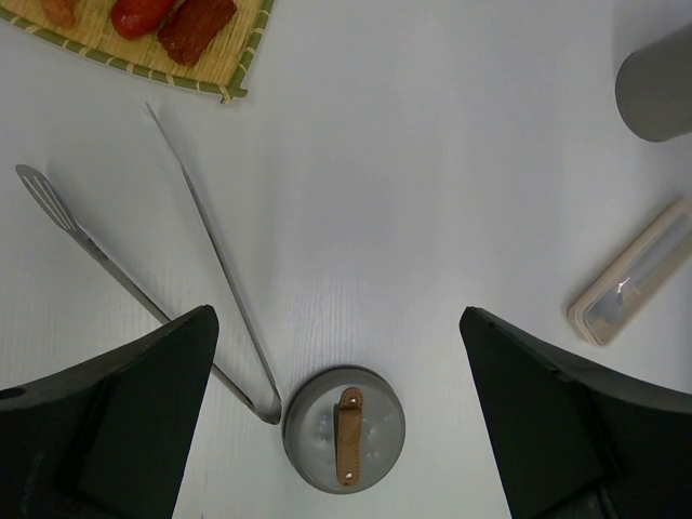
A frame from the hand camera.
Comparing how far the spot at 643,404 and the spot at 625,322 are from the camera, the nearer is the spot at 643,404.
Measured from the camera, the spot at 536,483 is 9 centimetres away.
The real-world distance between the spot at 536,483 and the spot at 643,404 is approximately 4 centimetres.
